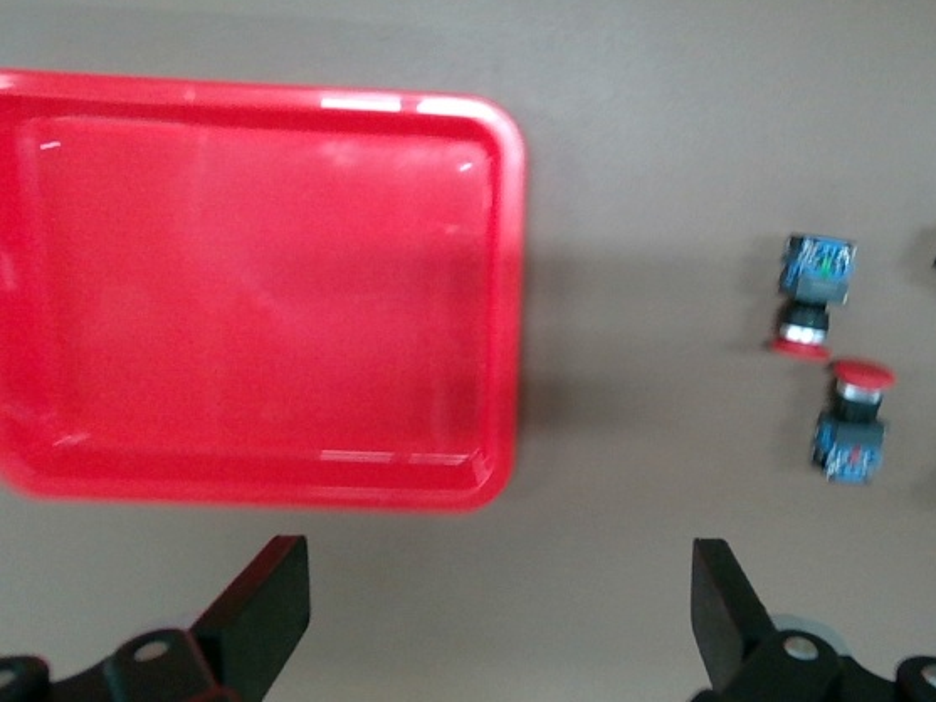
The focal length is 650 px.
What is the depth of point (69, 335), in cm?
42.4
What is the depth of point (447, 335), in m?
0.433
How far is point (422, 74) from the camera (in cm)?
40.0
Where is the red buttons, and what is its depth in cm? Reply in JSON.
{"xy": [810, 291], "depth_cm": 41.0}
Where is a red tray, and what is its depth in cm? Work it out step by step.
Position in the image: (254, 282)
Edges: (249, 504), (265, 86)
Span in the image = √((265 - 249)² + (504 - 86)²) = 418 px
Physical span ≈ 26.3 cm
Distance = focal length · physical span / span in the image = 650 · 26.3 / 418 = 40.9 cm
